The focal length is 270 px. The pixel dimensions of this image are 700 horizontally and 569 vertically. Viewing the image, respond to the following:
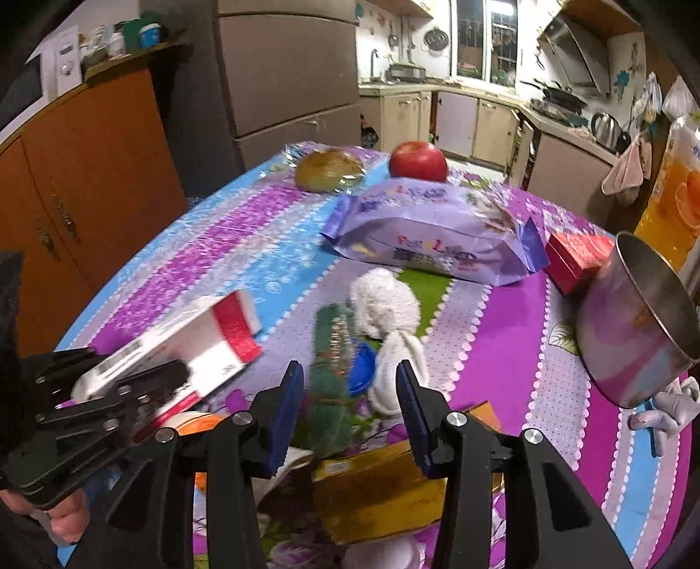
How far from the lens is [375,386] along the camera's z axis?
6.40 inches

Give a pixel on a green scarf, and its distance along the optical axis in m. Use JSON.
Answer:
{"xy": [332, 379], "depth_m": 0.143}

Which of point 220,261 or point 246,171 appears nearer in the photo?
point 220,261

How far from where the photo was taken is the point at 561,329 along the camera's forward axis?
184 millimetres

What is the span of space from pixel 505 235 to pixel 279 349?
20.0 cm

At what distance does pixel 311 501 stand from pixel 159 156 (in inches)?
33.87

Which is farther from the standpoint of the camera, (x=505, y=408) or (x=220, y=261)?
(x=220, y=261)

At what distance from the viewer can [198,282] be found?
0.243 meters

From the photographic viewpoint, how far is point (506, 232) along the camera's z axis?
7.46 inches

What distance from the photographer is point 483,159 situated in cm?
217.5

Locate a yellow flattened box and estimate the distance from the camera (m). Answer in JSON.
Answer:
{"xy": [376, 489], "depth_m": 0.105}

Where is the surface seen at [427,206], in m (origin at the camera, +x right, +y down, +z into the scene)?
(0.065, -0.077, 0.208)

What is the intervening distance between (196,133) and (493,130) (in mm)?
2495

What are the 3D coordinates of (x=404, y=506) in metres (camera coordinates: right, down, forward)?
(0.026, 0.099, 0.099)

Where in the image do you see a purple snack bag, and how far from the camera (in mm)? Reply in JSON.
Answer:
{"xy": [432, 231], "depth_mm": 197}

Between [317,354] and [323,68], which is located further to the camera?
[323,68]

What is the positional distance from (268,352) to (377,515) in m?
0.133

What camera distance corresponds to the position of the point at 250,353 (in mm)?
172

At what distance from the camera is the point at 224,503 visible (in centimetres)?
4.5

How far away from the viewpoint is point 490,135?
1954mm
